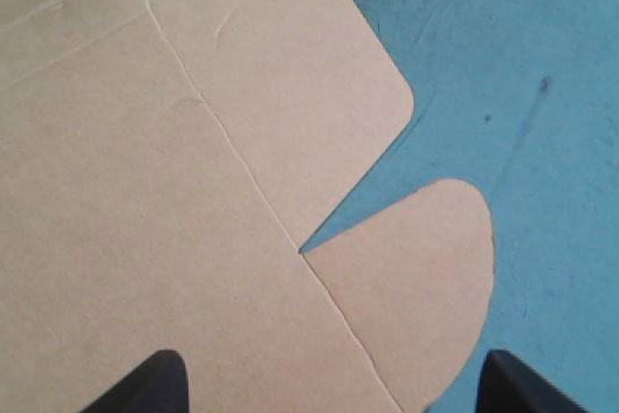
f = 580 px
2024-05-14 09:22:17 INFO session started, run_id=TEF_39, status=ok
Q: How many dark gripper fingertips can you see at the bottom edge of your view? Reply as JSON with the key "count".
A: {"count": 2}
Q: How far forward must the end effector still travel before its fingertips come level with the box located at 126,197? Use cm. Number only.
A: 18.4
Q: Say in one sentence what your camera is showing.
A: It shows a creased piece of brown cardboard with rounded flaps on a blue-teal surface, with dark gripper tips at the bottom edge.
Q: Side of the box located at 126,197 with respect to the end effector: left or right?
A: left
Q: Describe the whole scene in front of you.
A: A piece of plain brown cardboard with a long crease and rounded flaps lies on a blue-teal surface. A narrow V-shaped gap separates two of the flaps, and the surface to the right has a few dark marks. Dark gripper tips poke in at the bottom of the view.
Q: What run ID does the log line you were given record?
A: The run ID in the log line is TEF_39.
